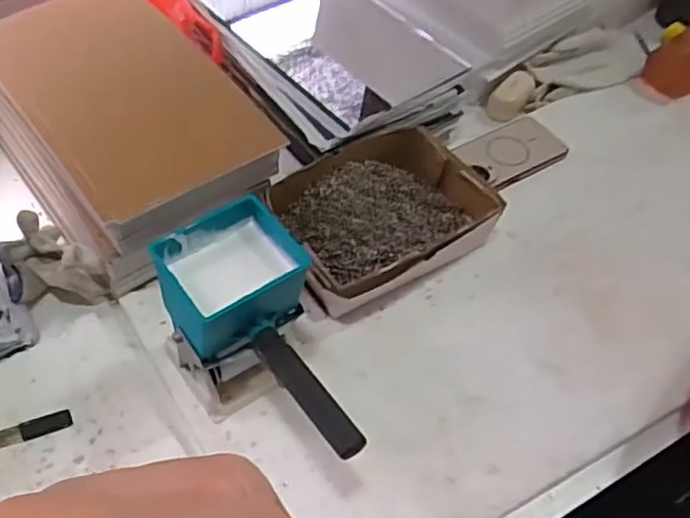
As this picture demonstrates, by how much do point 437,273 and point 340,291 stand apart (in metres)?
0.160

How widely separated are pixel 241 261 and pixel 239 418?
17.4 centimetres

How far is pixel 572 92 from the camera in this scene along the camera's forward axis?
1.063 metres

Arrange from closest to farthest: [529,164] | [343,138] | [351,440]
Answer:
[351,440] < [343,138] < [529,164]

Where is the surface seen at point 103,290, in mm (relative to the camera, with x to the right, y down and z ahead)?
(-279, 36, 752)

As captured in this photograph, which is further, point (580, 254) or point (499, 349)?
point (580, 254)

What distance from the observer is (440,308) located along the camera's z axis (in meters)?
0.803

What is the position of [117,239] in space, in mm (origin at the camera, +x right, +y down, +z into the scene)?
(-230, -20, 664)

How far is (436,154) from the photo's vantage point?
0.865 meters

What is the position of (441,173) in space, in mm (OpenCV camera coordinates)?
(106, -97, 869)

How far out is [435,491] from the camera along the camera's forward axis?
0.661 m

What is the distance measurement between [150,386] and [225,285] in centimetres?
19.1

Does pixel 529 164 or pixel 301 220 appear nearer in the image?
pixel 301 220

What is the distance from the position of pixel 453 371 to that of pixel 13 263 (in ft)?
1.631

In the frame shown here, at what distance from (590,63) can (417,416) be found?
640 millimetres

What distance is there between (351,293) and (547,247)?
0.889 feet

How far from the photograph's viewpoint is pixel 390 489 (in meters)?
0.657

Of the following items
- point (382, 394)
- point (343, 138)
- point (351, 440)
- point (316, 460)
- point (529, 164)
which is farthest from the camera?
point (529, 164)

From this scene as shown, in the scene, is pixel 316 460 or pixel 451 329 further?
pixel 451 329

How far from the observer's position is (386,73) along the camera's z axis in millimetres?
1150

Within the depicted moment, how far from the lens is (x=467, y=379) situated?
0.753 meters

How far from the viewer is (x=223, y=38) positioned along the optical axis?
935 mm

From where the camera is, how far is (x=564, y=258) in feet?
2.823
